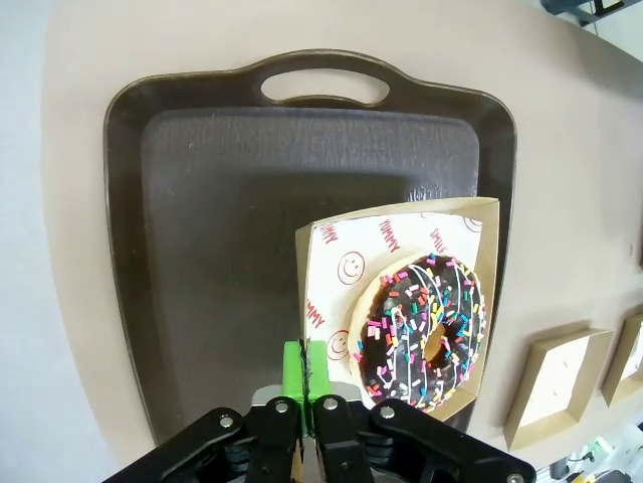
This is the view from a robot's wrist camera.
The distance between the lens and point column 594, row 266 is 33.2 cm.
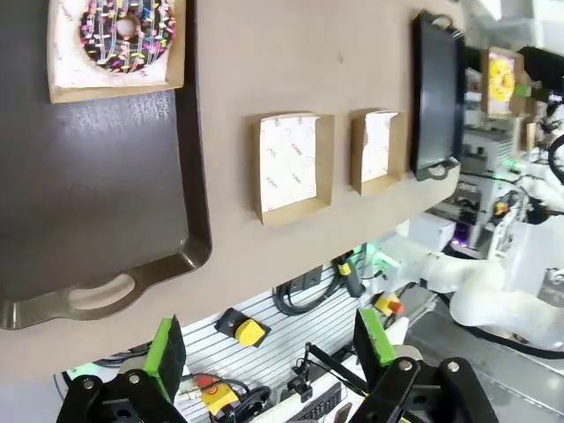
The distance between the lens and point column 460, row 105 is 73.4 cm.
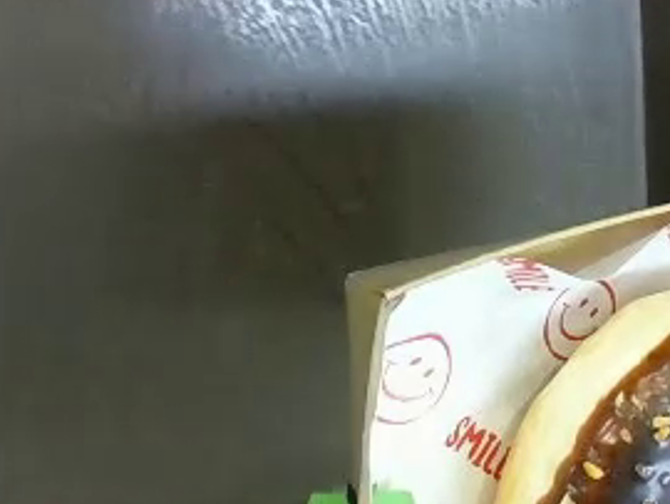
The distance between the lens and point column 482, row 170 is 28.3 cm.
